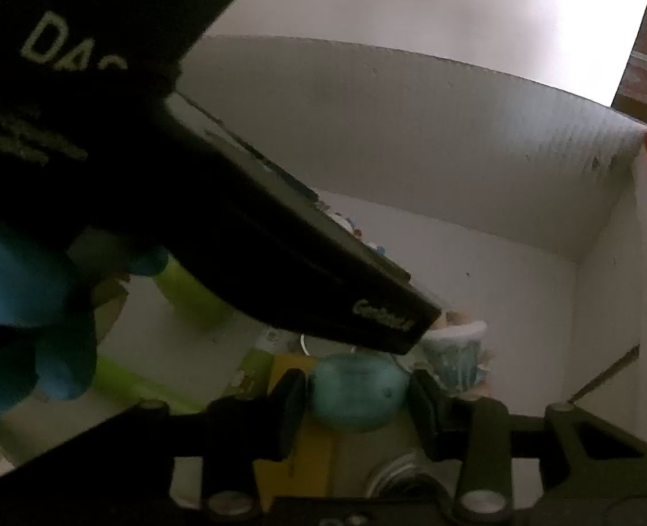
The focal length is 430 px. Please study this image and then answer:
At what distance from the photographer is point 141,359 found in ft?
0.688

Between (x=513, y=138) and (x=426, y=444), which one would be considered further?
(x=513, y=138)

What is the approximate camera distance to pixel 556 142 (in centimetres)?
17.6

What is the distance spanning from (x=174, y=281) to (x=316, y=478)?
4.33 inches

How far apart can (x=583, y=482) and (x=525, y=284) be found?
17.9 cm

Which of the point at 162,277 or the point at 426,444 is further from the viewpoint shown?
the point at 162,277

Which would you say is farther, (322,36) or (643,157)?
(322,36)

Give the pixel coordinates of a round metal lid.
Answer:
(403,474)

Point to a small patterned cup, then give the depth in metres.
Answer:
(454, 353), 0.155 metres

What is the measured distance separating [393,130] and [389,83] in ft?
0.091

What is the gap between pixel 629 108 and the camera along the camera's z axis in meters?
1.506

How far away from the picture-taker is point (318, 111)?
0.223 meters

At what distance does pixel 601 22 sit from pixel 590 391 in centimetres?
92.3

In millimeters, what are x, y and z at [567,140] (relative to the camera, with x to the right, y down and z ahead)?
(113, -59, 173)

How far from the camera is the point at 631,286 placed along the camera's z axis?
5.55 inches

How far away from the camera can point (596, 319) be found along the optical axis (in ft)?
0.565

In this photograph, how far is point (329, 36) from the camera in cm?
91.2

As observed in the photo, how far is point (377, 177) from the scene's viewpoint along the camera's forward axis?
9.64 inches

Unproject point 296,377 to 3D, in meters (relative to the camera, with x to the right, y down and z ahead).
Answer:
(-0.009, 0.036, 0.132)
